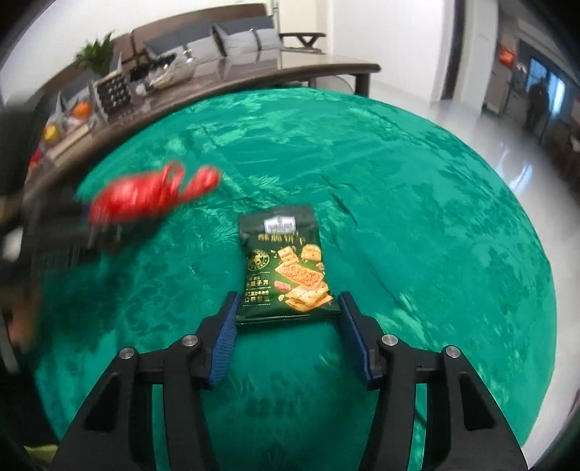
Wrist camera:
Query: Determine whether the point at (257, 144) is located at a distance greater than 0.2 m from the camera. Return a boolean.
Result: true
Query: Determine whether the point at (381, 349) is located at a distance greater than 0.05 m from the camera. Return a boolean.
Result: true
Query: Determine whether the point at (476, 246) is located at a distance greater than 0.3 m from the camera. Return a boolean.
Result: false
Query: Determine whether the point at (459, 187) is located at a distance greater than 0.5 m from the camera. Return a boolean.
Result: false
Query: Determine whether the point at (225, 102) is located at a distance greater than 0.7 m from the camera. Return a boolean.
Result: false
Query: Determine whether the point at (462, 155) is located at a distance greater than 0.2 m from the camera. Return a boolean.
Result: true
